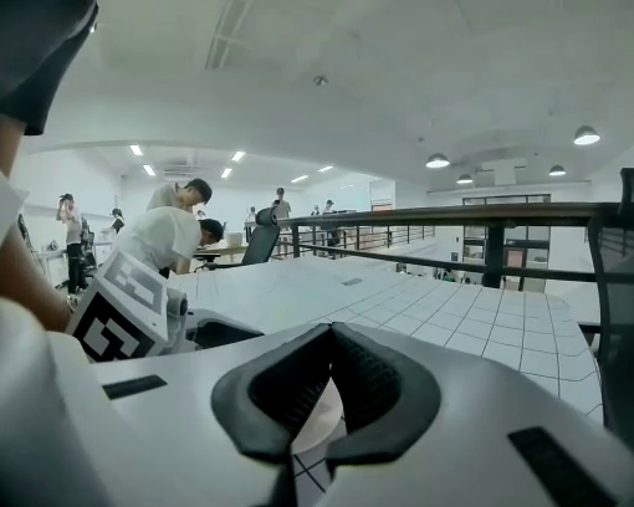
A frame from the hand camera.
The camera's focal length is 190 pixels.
The camera is separated from the spot at x=489, y=252 by 0.52 metres.
Looking through the camera, the spot at x=385, y=101 is about 2.82 metres away.
The distance from the camera to the spot at x=230, y=118 comes out to 2.33 metres.
In this photo, of the spot at x=241, y=170 and the spot at x=281, y=142, the one closer to the camera is the spot at x=281, y=142.
